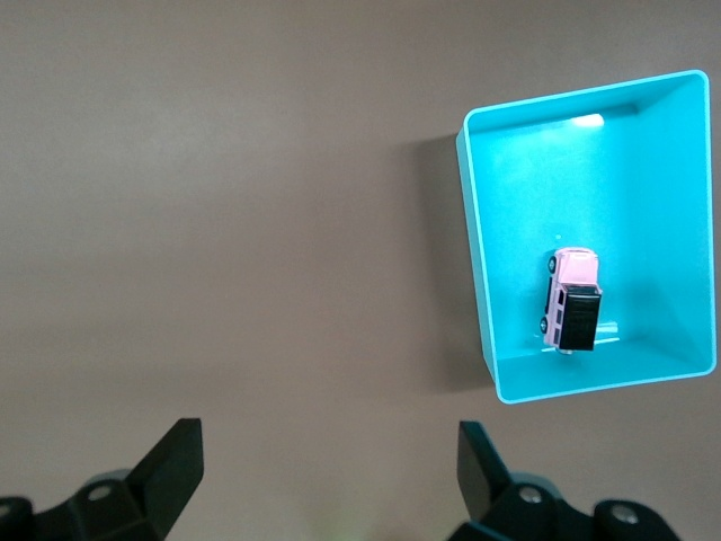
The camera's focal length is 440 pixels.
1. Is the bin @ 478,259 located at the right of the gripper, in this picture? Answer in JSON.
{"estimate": true}
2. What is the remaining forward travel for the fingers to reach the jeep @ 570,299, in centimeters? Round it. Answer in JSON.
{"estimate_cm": 35}
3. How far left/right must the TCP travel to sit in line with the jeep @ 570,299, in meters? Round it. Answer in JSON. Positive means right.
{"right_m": 0.26}
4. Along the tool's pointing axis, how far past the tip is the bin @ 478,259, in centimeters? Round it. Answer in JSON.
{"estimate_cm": 34}
